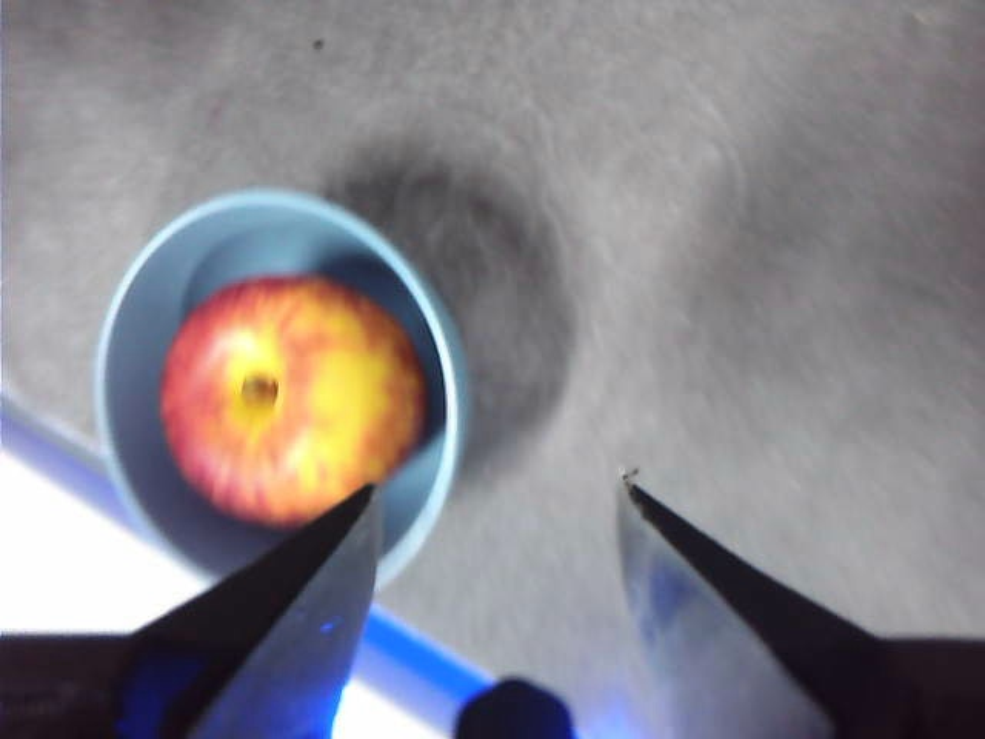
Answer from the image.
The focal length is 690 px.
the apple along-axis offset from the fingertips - 6.0 centimeters
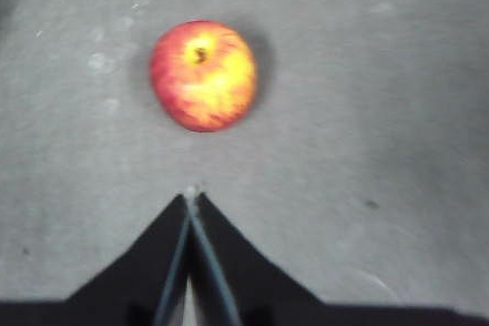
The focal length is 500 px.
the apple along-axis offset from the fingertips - 21.0 centimeters
